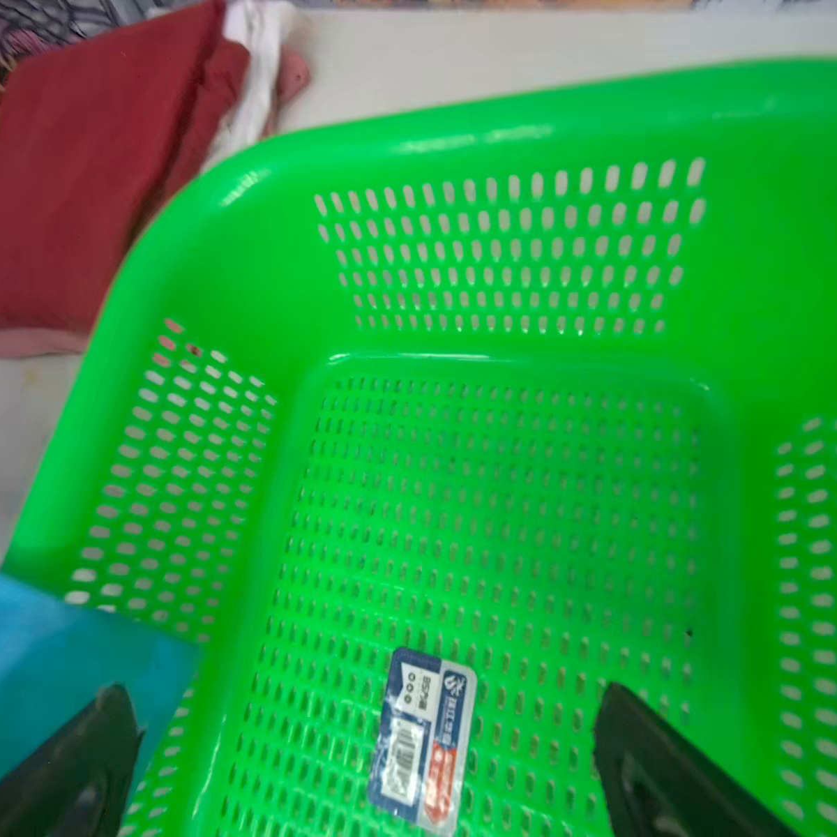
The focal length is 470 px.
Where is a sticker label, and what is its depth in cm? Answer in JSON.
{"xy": [430, 687], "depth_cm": 18.9}
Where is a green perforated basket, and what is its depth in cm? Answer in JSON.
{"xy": [566, 388], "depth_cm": 20.9}
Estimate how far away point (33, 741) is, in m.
0.136
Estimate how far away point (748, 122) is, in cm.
12.3
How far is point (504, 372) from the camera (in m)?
0.221
